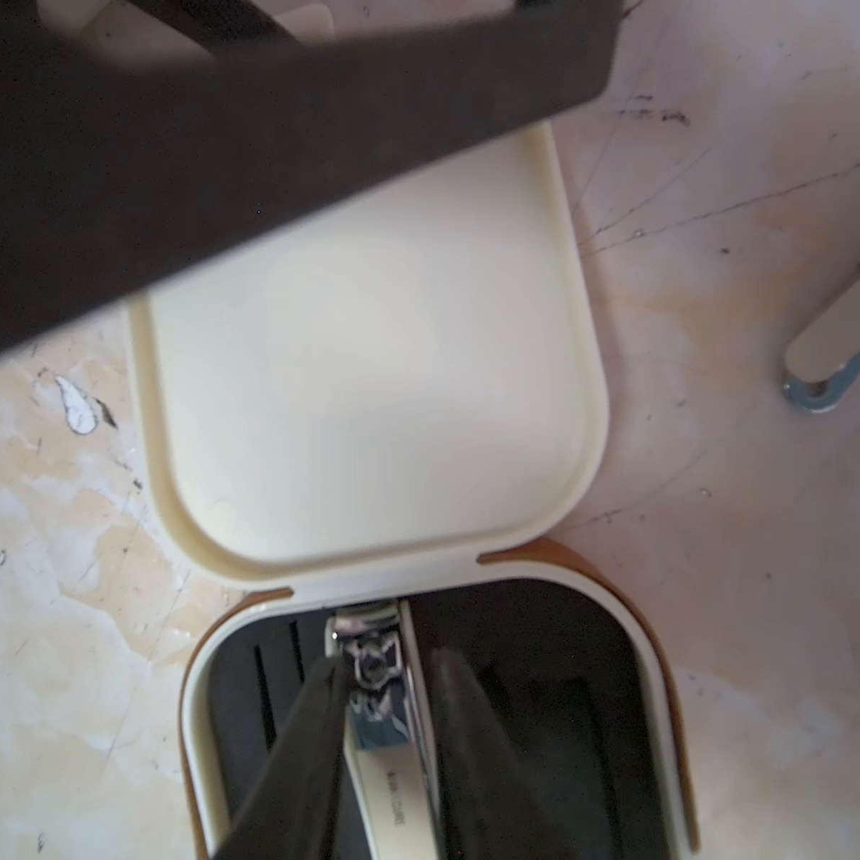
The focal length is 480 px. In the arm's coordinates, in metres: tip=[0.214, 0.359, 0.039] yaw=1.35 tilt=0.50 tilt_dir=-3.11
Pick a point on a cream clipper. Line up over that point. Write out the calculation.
Cream clipper: at (385, 744)
Spot straight below the gripper: (384, 693)
Offset right in the picture ~ 0.000 m
Offset up in the picture ~ -0.009 m
Picture right, in the arm's axes = (cos(yaw), sin(yaw)) = (cos(1.35), sin(1.35)) = (0.219, 0.976)
Picture up, in the arm's axes = (-sin(yaw), cos(yaw)) = (-0.976, 0.219)
Move = offset right * picture right + offset up * picture up = 0.000 * (0.219, 0.976) + (-0.009) * (-0.976, 0.219) = (0.009, -0.002) m
New position = tip + move = (0.214, 0.359) + (0.009, -0.002) = (0.223, 0.357) m
Distance to move = sqrt(0.009**2 + (-0.002)**2) = 0.009 m
Lined up already (within 0.02 m)? 0.009 < 0.02, so yes
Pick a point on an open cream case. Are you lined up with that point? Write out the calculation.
Open cream case: at (363, 357)
Spot straight below the gripper: (384, 693)
Offset right in the picture ~ -0.008 m
Offset up in the picture ~ 0.067 m
Picture right, in the arm's axes = (cos(yaw), sin(yaw)) = (cos(1.35), sin(1.35)) = (0.219, 0.976)
Picture up, in the arm's axes = (-sin(yaw), cos(yaw)) = (-0.976, 0.219)
Move = offset right * picture right + offset up * picture up = -0.008 * (0.219, 0.976) + 0.067 * (-0.976, 0.219) = (-0.067, 0.007) m
New position = tip + move = (0.214, 0.359) + (-0.067, 0.007) = (0.147, 0.366) m
Distance to move = sqrt((-0.067)**2 + 0.007**2) = 0.067 m
Lined up (within 0.02 m)? 0.067 >= 0.02, so no
